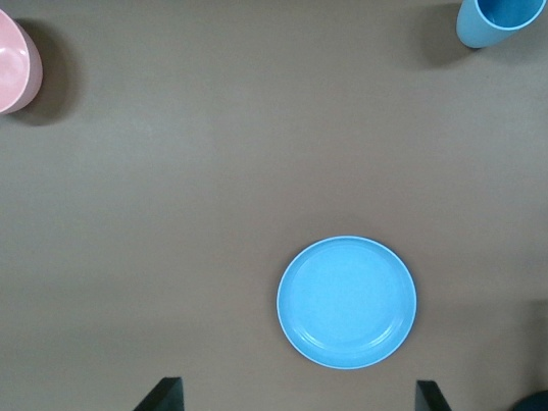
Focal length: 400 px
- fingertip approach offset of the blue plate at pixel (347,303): 41 centimeters.
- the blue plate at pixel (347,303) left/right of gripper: Right.
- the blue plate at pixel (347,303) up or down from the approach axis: Down.
